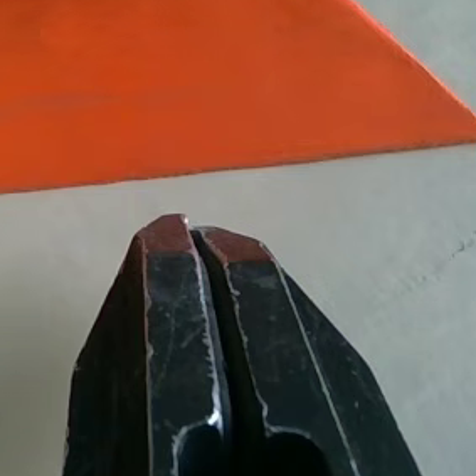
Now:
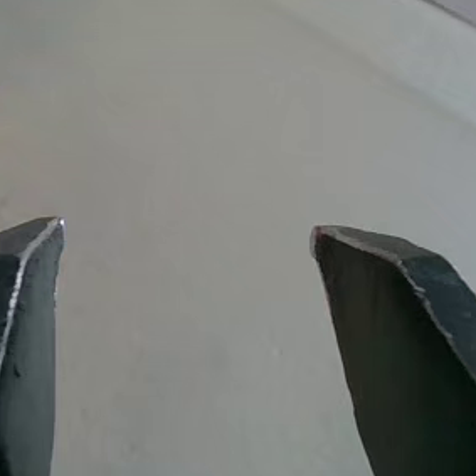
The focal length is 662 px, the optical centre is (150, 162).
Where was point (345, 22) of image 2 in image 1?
out of view
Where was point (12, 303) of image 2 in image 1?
on the gripper
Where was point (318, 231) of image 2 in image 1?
on the gripper
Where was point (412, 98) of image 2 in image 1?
out of view
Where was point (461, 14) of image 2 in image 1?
out of view
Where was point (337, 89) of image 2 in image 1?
out of view
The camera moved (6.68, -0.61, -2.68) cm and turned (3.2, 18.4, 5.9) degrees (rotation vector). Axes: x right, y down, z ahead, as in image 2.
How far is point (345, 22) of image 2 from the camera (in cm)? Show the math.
Match in image 1: out of view, so can't triangulate
Depth by eye ~ 25.0 cm
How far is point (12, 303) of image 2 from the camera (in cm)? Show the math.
Match in image 1: it moves with the camera, so can't triangulate
Depth by eye ~ 7.0 cm
